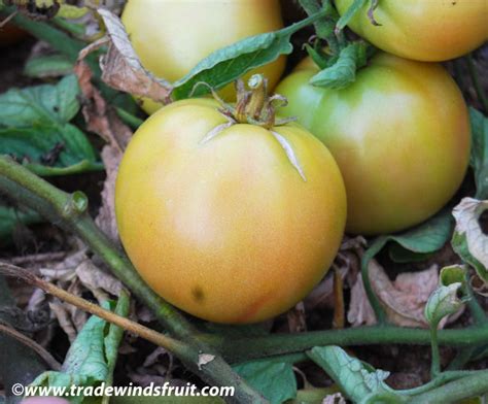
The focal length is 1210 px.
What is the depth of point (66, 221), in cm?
37.2
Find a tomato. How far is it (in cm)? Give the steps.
Position in the image: (229, 212)
Opposite edges: (122, 161), (332, 260)
Span in pixels = sqrt((332 - 122)**2 + (260 - 161)**2) = 232 px
True span ~ 6.6 cm
Depth = focal length * true span / span in pixels = 1210 * 6.6 / 232 = 34.4 cm
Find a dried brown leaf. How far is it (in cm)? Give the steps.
Position in the image: (110, 152)
Opposite edges: (83, 53), (116, 240)
Span in pixels = sqrt((116 - 83)**2 + (240 - 53)**2) = 190 px
True span ~ 6.8 cm
Depth = focal length * true span / span in pixels = 1210 * 6.8 / 190 = 43.3 cm
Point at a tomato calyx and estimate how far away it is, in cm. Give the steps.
Position in the image: (255, 113)
Opposite edges: (200, 82), (306, 177)
Span in pixels = sqrt((306 - 200)**2 + (177 - 82)**2) = 142 px
True span ~ 4.1 cm
Depth = focal length * true span / span in pixels = 1210 * 4.1 / 142 = 34.9 cm
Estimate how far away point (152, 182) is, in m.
0.343
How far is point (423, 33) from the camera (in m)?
0.359
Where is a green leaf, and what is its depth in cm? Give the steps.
Position in the image: (238, 60)
Opposite edges: (172, 93), (324, 14)
Span in pixels = sqrt((324 - 172)**2 + (93 - 14)**2) = 171 px
True span ~ 5.3 cm
Depth = focal length * true span / span in pixels = 1210 * 5.3 / 171 = 37.5 cm
